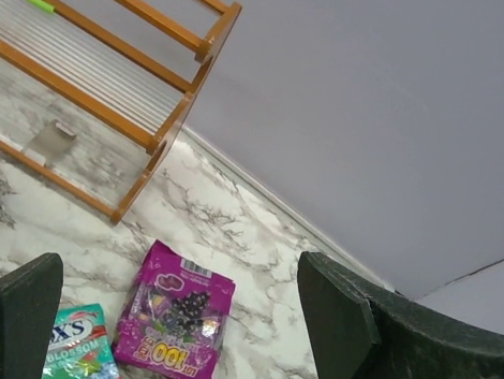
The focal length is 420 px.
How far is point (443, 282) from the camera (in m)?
0.729
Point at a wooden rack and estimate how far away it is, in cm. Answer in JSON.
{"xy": [150, 121], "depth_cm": 58.3}
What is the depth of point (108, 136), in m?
0.720
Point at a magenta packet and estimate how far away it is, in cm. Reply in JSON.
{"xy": [169, 329], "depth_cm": 53.7}
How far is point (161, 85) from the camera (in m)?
0.631
